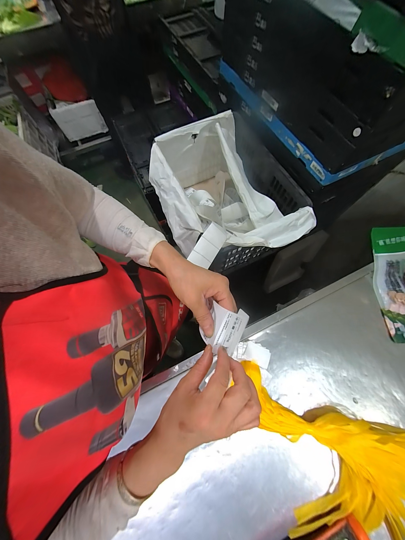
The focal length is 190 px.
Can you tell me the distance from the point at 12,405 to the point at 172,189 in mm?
565

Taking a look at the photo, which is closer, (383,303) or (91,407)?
(91,407)

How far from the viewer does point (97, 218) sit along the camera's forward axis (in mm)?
293

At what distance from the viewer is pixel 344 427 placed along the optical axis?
375 mm

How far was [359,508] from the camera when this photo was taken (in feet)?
1.184

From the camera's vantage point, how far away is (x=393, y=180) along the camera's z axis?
67.3cm

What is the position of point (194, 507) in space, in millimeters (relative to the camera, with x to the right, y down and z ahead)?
(-15, 477, 377)

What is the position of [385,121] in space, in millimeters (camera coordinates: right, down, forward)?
(347, -282, 356)

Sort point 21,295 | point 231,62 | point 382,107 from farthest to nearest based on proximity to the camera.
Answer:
point 231,62
point 382,107
point 21,295

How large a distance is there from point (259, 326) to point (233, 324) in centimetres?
22.5

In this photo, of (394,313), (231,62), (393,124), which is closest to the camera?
(393,124)

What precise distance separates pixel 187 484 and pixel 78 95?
6.666ft

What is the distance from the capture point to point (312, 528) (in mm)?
352

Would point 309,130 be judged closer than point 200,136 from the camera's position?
Yes

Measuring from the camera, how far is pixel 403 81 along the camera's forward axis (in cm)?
30.0

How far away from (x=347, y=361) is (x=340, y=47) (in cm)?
64.8

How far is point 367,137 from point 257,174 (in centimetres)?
35.8

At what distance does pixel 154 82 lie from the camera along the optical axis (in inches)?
61.79

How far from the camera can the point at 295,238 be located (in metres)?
0.538

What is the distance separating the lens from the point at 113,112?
1.279 metres

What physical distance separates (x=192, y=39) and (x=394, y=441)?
154.2cm

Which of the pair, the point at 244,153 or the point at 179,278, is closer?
the point at 179,278

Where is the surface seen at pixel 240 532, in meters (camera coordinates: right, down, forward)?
(0.072, 0.503, 0.360)
